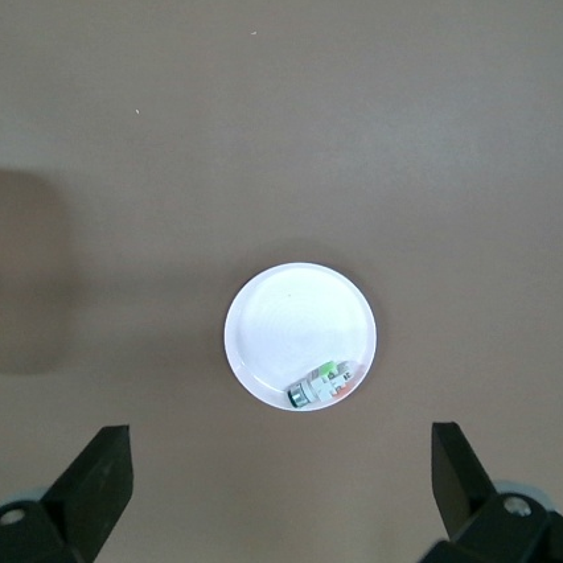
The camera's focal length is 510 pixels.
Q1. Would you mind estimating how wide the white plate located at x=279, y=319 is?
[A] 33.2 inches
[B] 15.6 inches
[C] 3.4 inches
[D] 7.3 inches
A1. D

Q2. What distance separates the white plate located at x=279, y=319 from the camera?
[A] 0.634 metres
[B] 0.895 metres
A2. A

